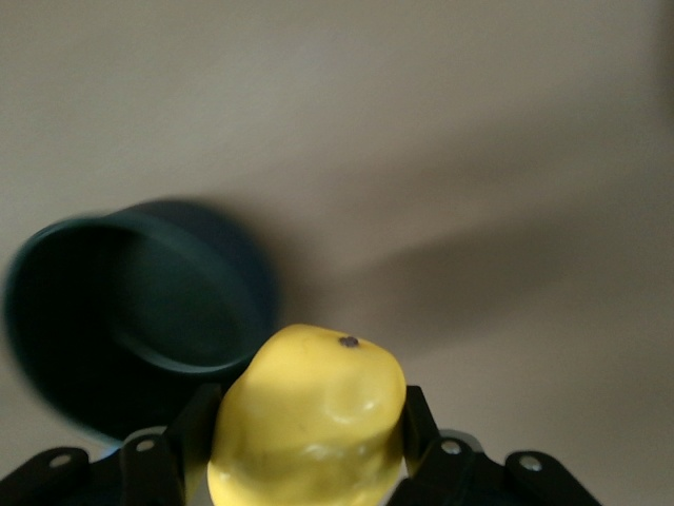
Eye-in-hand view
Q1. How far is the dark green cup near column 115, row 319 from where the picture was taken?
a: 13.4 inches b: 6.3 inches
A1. a: 13.4 inches

